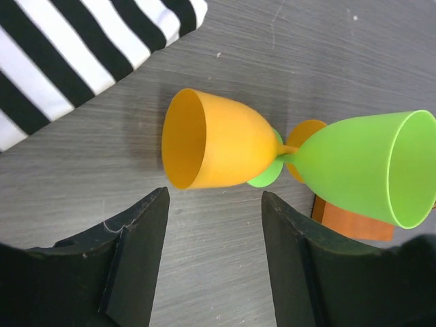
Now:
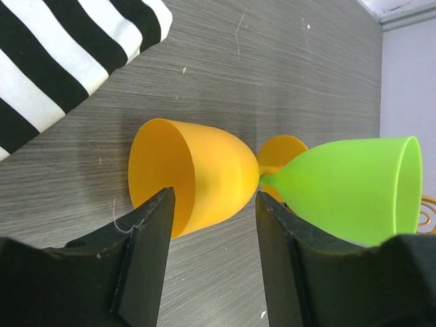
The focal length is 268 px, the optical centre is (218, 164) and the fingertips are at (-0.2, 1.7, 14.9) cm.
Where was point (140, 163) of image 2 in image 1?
[171, 128]
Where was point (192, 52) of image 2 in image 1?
[227, 39]
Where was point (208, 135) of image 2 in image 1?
[228, 108]
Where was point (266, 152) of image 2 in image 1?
[294, 136]
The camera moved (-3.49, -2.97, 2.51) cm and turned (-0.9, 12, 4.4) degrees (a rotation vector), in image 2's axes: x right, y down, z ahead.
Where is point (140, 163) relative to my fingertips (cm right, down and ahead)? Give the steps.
In image 1: (171, 128)
Lens distortion: small
Corrected for the turn = (171, 128) rotated by (0.9, -12, -4.4) degrees = (107, 127)
Parallax in y = 127 − 163 = -36 px
Pixels from centre = 127 − 164 = -37 px
Depth = (focal length × move down − pixels from centre × move ahead) / parallax = (268 × (-2.97) − (-37) × 2.51) / (-36) = (-795.96 − (-92.87)) / (-36) = -703.09 / (-36) = 19.5 cm
Right of the camera = (x − centre x) × depth / focal length = (140 − 218) × 19.5 / 268 = -5.7 cm
Down from the camera = (y − centre y) × depth / focal length = (163 − 164) × 19.5 / 268 = -0.1 cm
Offset = (right, down, depth) − fingertips = (-5.7, -0.1, 19.5) − (-0.2, 1.7, 14.9) = (-5.5, -1.8, 4.6) cm
Would closing now pinch that exact spot? no
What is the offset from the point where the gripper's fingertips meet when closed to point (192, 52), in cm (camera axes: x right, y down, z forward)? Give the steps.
In image 1: (227, 39)
Lens distortion: small
Corrected for the turn = (227, 39) rotated by (0.9, -12, -4.4) degrees = (160, 33)
Parallax in x = 160 − 192 = -32 px
Pixels from centre = 160 − 218 = -58 px
Depth = (focal length × move right − pixels from centre × move ahead) / parallax = (268 × (-3.49) − (-58) × 2.51) / (-32) = (-935.32 − (-145.58)) / (-32) = -789.74 / (-32) = 24.7 cm
Right of the camera ≈ -2.4 cm
Down from the camera ≈ -10.5 cm
Offset = (right, down, depth) − fingertips = (-2.4, -10.5, 24.7) − (-0.2, 1.7, 14.9) = (-2.2, -12.2, 9.8) cm
Would closing now pinch that exact spot? no
